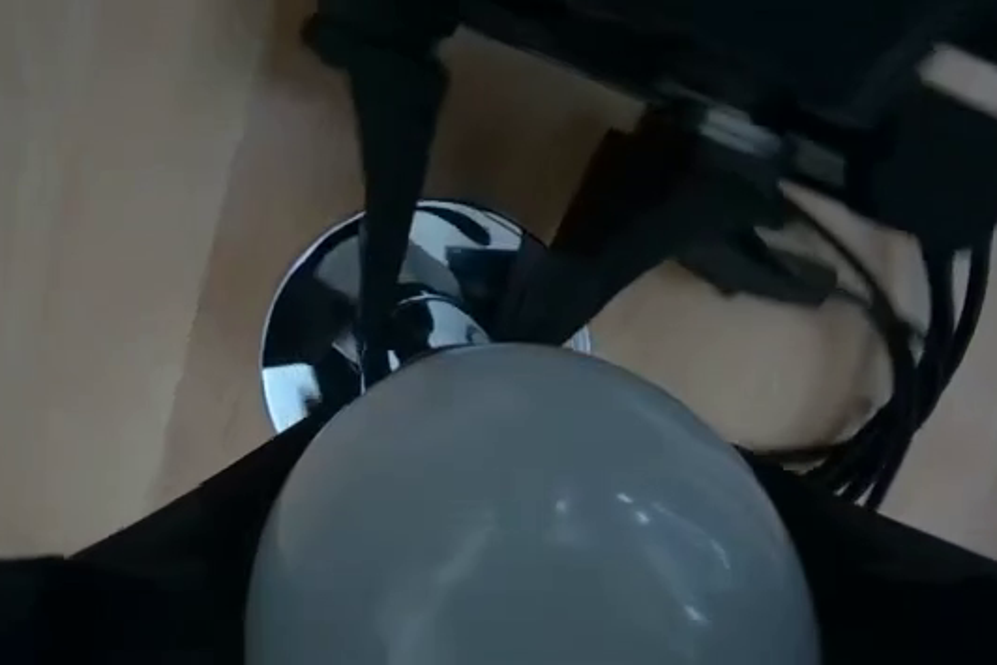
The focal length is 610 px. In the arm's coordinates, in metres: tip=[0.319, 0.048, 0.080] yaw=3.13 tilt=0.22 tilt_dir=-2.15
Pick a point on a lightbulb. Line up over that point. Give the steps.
Lightbulb: pixel (527, 497)
Spot straight below the gripper: (485, 433)
Gap right in the picture: about -0.006 m, ignoring height (the point only appears right of the landing spot because of the viewpoint)
Gap up in the picture: about 0.011 m, ignoring height (the point only appears below the landing spot because of the viewpoint)
Picture right, in the arm's axes = (cos(yaw), sin(yaw)) = (cos(3.13), sin(3.13)) = (-1.000, 0.012)
Picture up, in the arm's axes = (-sin(yaw), cos(yaw)) = (-0.012, -1.000)
Move = gap right * picture right + gap up * picture up = -0.006 * (-1.000, 0.012) + 0.011 * (-0.012, -1.000) = (0.006, -0.011) m
Target = tip + move = (0.319, 0.048) + (0.006, -0.011) = (0.325, 0.037) m
Length of the move = sqrt(0.006^2 + (-0.011)^2) = 0.013 m
Lined up to begin with (within 0.02 m)? 0.013 < 0.02, so yes
